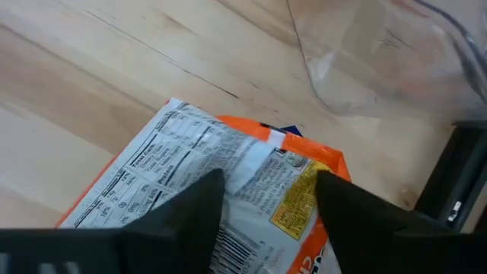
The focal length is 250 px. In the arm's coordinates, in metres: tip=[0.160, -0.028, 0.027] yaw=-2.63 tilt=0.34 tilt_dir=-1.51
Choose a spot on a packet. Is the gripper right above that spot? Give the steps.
Packet: at (227, 159)
Going straight down, the gripper lands at: (271, 181)
Gap right in the picture ~ -0.020 m
Gap up in the picture ~ 0.012 m
Picture right, in the arm's axes = (cos(yaw), sin(yaw)) = (cos(-2.63), sin(-2.63)) = (-0.872, -0.490)
Picture up, in the arm's axes = (-sin(yaw), cos(yaw)) = (0.490, -0.872)
Move = gap right * picture right + gap up * picture up = -0.020 * (-0.872, -0.490) + 0.012 * (0.490, -0.872) = (0.023, -0.001) m
Goal = tip + move = (0.160, -0.028) + (0.023, -0.001) = (0.183, -0.029) m
Length of the move = sqrt(0.023**2 + (-0.001)**2) = 0.023 m
Lined up (within 0.02 m)? 0.023 >= 0.02, so no
